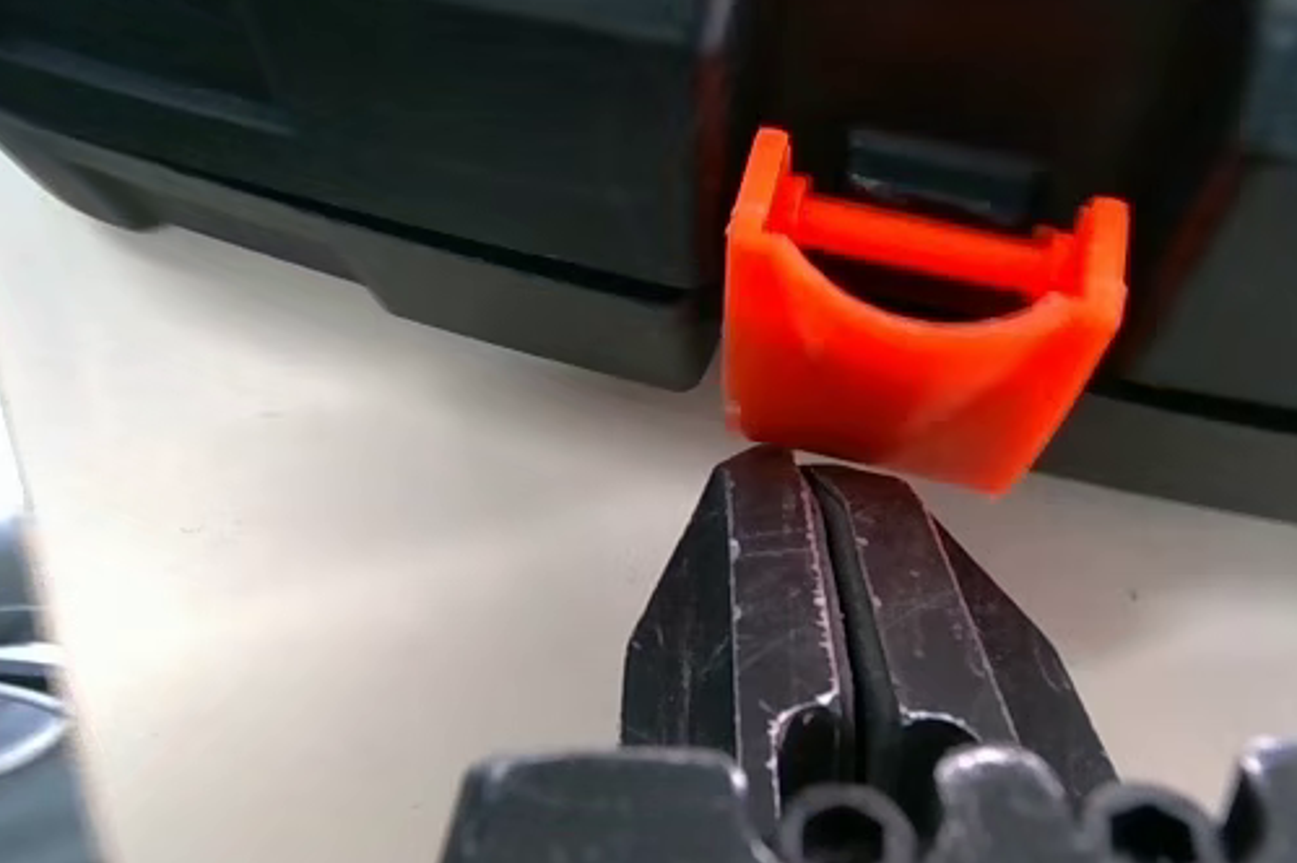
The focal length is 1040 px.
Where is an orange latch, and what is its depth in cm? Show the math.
Position in the image: (926, 334)
Opposite edges: (726, 280), (1101, 356)
Span in the image = √((1101 - 726)² + (356 - 280)²) = 383 px
Real span ≈ 2.7 cm
Distance = focal length · real span / span in the image = 1040 · 2.7 / 383 = 7.3 cm
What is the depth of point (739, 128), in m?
0.076
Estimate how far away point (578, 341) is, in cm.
11.4
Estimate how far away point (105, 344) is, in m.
0.129
